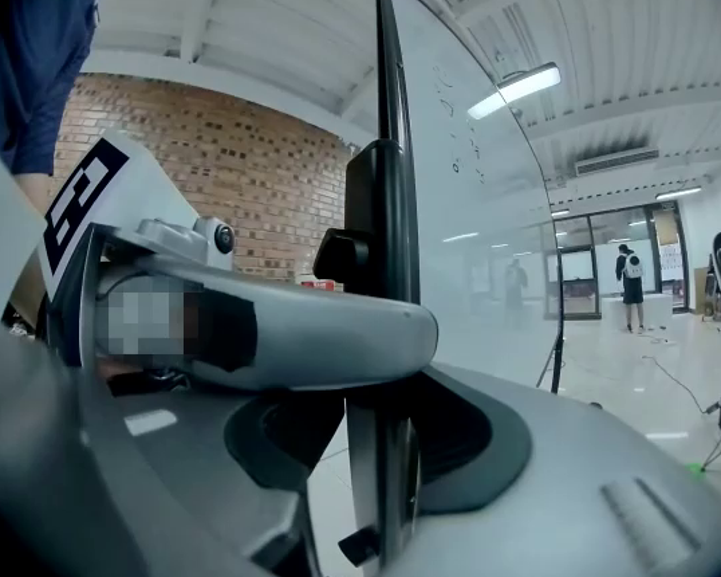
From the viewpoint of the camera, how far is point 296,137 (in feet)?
3.76

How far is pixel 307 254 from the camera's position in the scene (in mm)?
1234

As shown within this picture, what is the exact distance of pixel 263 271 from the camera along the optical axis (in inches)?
42.57

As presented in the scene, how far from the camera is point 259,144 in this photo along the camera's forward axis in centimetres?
100.6

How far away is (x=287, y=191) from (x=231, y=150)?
414 millimetres

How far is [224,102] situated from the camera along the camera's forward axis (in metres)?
0.83

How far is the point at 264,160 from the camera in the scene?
104.0 centimetres

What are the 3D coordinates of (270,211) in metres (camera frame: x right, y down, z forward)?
(-0.534, -0.434, 1.086)

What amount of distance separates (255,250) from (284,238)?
18.6 centimetres

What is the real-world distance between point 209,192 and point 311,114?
3.117 ft

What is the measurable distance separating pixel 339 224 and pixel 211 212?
797 mm

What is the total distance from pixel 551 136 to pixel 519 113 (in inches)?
29.24

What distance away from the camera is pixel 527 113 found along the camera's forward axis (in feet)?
3.64

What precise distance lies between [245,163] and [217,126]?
0.30 metres

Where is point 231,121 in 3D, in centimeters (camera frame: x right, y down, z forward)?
(-81.2, -96.1, 88.1)

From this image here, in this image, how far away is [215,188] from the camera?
2.940ft

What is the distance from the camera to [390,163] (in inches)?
3.41

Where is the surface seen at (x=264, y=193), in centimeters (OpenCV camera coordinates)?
(-57.1, -53.4, 106.0)
